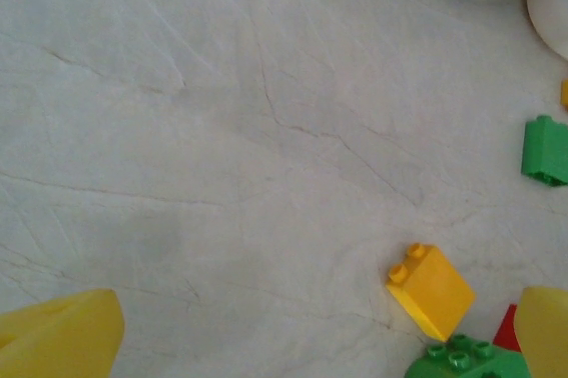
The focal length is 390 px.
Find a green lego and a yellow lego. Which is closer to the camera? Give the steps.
Green lego: at (551, 142), depth ≈ 25.5 cm
Yellow lego: at (426, 284), depth ≈ 19.9 cm
Comparison: 19.9 < 25.5
Answer: yellow lego
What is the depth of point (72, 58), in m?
0.168
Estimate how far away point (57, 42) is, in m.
0.167
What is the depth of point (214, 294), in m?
0.174
